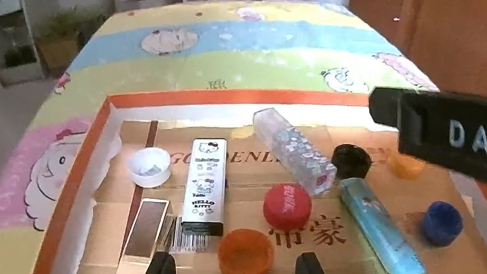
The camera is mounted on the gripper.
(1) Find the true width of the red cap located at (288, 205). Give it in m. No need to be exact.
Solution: 0.03 meters
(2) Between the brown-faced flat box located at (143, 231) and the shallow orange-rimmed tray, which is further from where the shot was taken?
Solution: the shallow orange-rimmed tray
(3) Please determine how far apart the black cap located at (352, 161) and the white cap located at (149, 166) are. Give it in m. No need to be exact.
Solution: 0.14 meters
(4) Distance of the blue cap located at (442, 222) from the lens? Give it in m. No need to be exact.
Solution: 0.18 meters
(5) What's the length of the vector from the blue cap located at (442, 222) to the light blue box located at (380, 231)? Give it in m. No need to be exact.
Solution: 0.05 meters
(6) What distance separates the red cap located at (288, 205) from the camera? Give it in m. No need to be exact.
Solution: 0.19 meters
